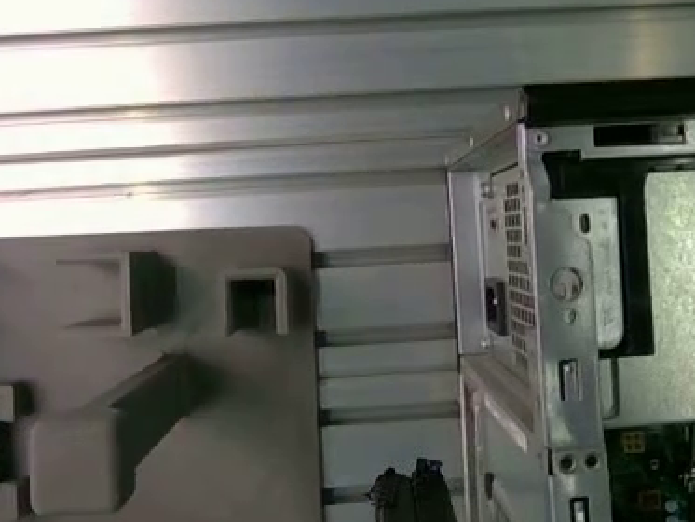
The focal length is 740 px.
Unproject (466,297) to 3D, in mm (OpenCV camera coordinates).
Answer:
(59, 18, 367)

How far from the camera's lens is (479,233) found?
0.36 m

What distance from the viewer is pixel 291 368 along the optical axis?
0.37 meters

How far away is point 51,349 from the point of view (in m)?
0.37

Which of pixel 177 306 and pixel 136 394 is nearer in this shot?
pixel 136 394

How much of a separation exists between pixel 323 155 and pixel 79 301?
0.465 feet

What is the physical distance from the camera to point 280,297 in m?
0.33

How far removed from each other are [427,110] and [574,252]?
0.614ft

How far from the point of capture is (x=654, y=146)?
0.21 metres

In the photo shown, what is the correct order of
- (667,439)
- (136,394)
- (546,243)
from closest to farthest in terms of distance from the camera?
(546,243)
(136,394)
(667,439)

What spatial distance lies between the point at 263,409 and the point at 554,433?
0.20m

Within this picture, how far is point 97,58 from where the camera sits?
1.229ft

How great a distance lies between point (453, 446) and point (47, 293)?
21.8cm

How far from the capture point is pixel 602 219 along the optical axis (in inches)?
8.10

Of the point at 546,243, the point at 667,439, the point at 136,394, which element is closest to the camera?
the point at 546,243

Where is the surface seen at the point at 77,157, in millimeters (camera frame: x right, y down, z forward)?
(-138, -53, 376)

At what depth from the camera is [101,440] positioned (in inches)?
9.15

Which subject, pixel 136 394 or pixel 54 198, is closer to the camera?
pixel 136 394

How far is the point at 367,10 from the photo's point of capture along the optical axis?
373 millimetres

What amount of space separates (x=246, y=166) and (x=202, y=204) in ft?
0.10

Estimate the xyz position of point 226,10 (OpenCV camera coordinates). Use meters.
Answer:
(-0.062, -0.129, 0.373)

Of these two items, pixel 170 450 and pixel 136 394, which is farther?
pixel 170 450

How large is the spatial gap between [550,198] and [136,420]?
0.551 feet
